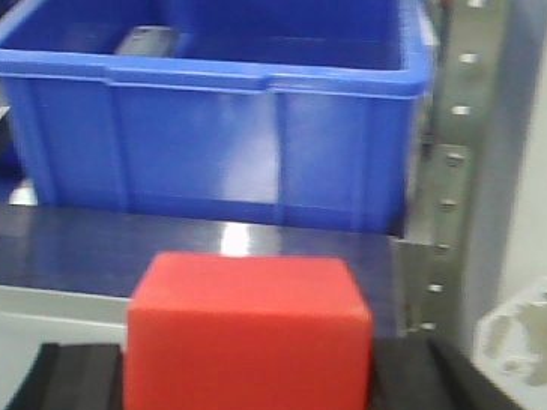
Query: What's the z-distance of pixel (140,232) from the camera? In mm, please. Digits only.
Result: 587
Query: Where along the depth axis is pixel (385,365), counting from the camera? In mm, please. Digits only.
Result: 108
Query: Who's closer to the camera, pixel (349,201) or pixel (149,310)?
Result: pixel (149,310)
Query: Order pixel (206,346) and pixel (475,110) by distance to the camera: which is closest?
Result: pixel (206,346)
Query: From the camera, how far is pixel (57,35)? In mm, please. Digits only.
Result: 672
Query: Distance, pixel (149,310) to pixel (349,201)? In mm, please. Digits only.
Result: 498
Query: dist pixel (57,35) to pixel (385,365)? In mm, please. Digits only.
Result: 629
